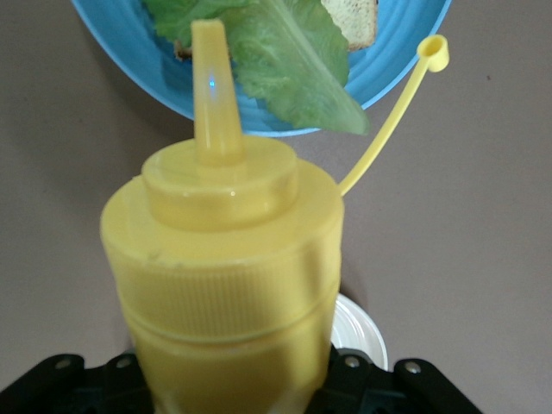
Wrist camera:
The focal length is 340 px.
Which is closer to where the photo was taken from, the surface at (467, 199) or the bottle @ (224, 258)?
bottle @ (224, 258)
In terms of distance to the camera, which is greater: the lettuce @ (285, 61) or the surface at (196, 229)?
lettuce @ (285, 61)
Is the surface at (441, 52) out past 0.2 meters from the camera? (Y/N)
N
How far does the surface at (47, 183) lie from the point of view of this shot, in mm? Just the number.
203
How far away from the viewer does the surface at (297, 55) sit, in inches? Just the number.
6.5
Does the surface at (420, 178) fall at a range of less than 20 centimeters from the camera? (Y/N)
N
